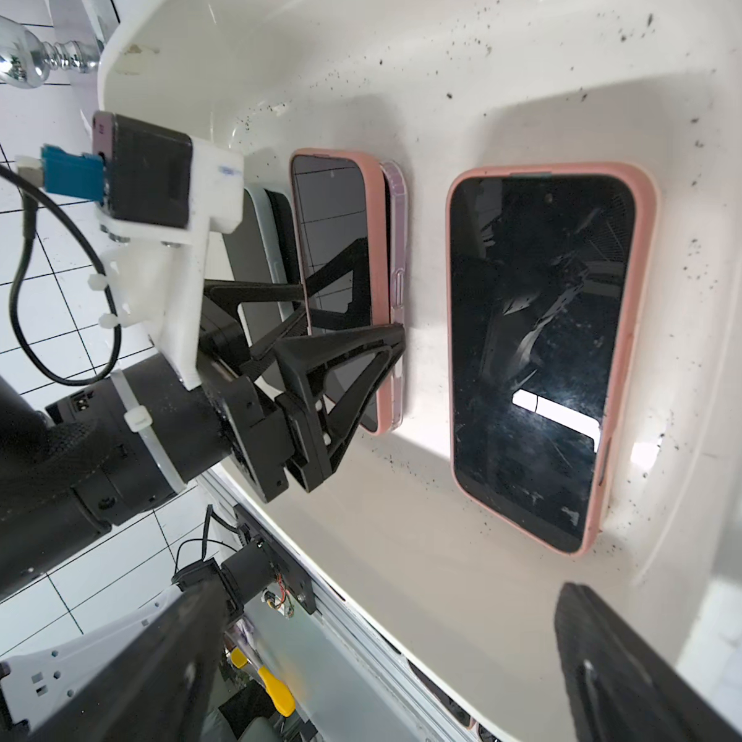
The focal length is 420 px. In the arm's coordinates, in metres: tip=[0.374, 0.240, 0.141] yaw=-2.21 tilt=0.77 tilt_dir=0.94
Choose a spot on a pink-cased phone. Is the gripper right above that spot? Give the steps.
Pink-cased phone: pixel (621, 171)
Spot straight below the gripper: (577, 423)
Offset right in the image: about -0.003 m
Offset up in the image: about 0.083 m
Image right, in the arm's axes = (cos(yaw), sin(yaw)) = (cos(-2.21), sin(-2.21)) = (-0.597, -0.803)
Image up, in the arm's axes = (-sin(yaw), cos(yaw)) = (0.803, -0.597)
Move = offset right * image right + offset up * image up = -0.003 * (-0.597, -0.803) + 0.083 * (0.803, -0.597) = (0.068, -0.047) m
Target = tip + move = (0.374, 0.240) + (0.068, -0.047) = (0.442, 0.193) m
Length of the move = sqrt(0.068^2 + (-0.047)^2) = 0.083 m
Lined up (within 0.02 m)? 0.083 >= 0.02, so no
